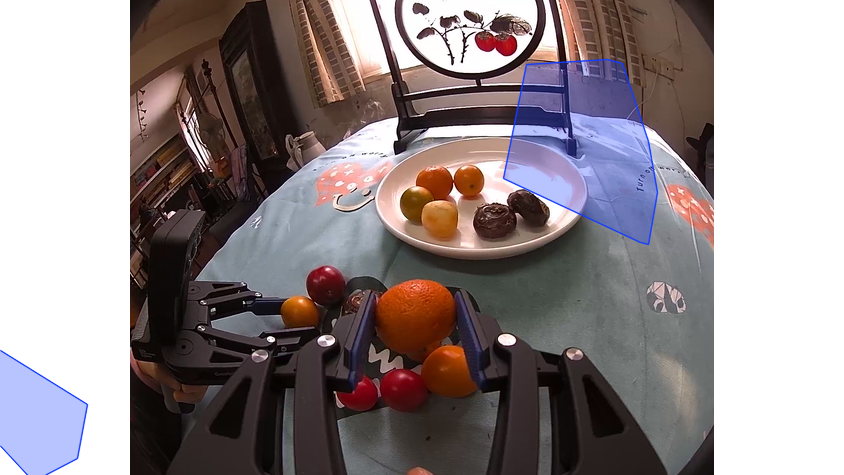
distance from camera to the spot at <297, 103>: 1.249 m
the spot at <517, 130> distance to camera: 0.436 m
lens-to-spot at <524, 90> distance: 0.343 m
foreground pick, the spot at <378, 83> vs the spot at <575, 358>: the spot at <575, 358>
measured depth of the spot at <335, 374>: 0.061 m
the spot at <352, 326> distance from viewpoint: 0.085 m
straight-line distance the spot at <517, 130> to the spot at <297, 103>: 1.508 m
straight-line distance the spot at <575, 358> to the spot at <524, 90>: 0.446 m
